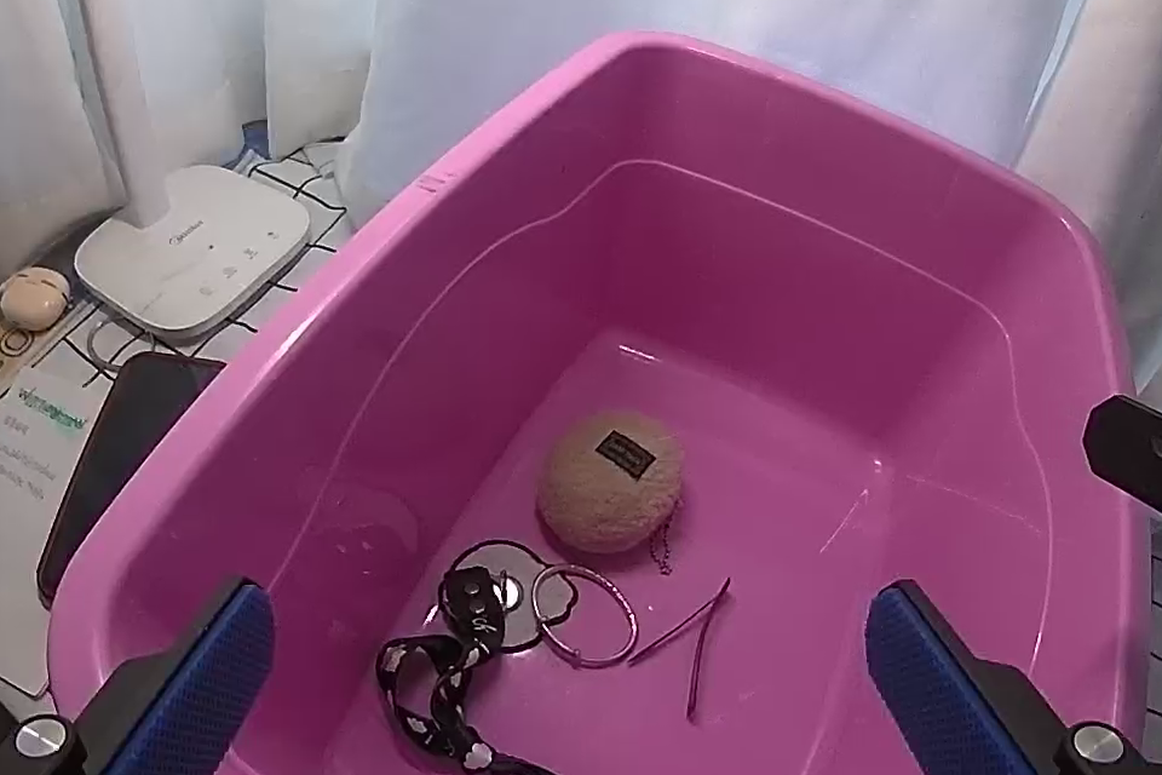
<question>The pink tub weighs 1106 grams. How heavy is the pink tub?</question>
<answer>1106 grams</answer>
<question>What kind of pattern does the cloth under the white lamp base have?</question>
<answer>Dark grid lines on white</answer>
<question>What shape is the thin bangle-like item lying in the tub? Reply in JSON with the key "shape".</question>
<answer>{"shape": "ring"}</answer>
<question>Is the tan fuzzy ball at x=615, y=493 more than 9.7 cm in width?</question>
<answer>no</answer>
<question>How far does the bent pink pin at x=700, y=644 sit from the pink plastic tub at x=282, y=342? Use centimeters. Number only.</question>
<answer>24.2</answer>
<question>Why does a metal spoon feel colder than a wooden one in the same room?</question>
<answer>Metal conducts heat away from your hand faster than wood does.</answer>
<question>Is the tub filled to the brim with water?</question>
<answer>No, the tub isn't filled with water.</answer>
